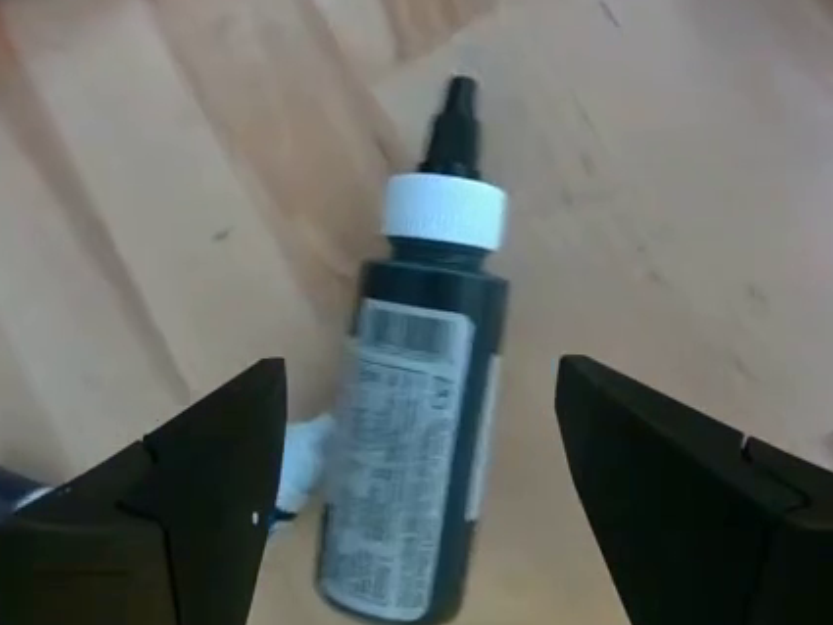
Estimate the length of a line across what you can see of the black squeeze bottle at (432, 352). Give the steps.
Real size ≈ 3.2 cm
Edge pixels: (351, 341), (498, 361)
Size in pixels = √((498 − 351)² + (361 − 341)²) = 148 px
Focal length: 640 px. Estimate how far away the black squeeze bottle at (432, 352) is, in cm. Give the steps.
Distance = focal length × real size / size in pixels = 640 × 3.2 / 148 = 13.8 cm
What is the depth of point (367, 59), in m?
0.17
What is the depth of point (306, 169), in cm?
17.4
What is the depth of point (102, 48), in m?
0.19
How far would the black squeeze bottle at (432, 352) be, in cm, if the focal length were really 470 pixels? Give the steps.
Distance = focal length × real size / size in pixels = 470 × 3.2 / 148 = 10.2 cm
